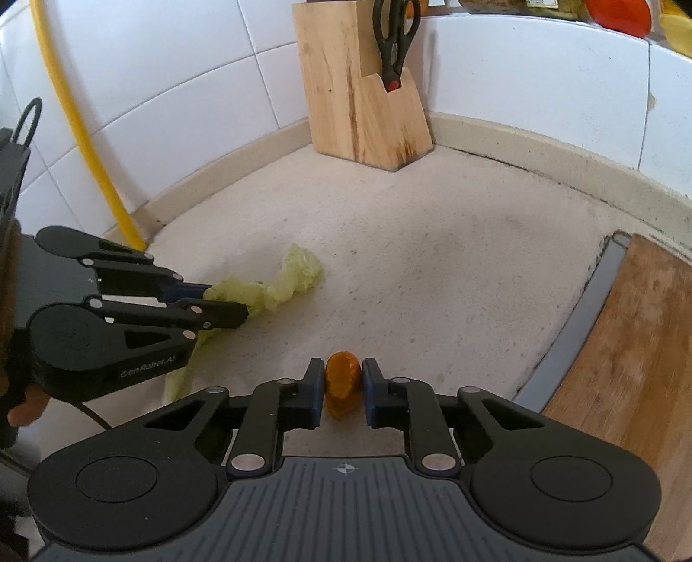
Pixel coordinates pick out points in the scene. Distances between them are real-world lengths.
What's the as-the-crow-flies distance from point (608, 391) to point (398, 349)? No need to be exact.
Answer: 12 cm
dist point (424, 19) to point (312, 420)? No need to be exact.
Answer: 41 cm
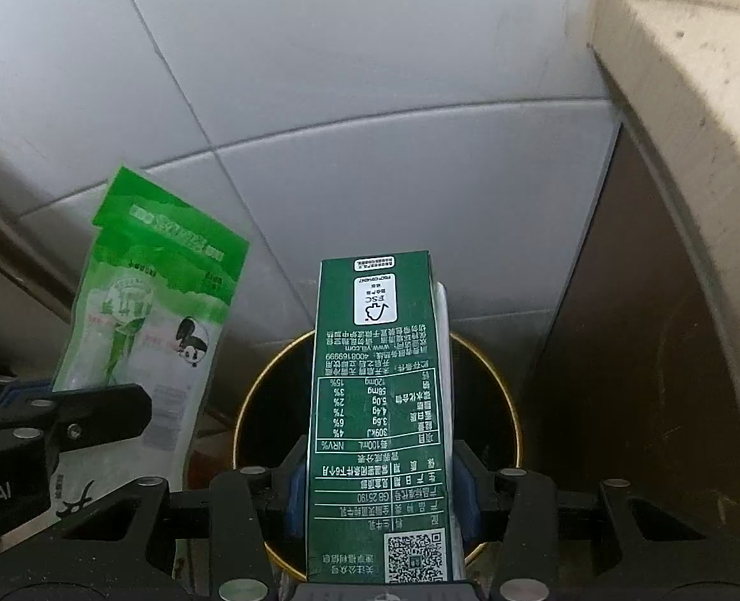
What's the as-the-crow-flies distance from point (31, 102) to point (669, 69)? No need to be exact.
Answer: 31 cm
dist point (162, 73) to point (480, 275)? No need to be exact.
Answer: 29 cm
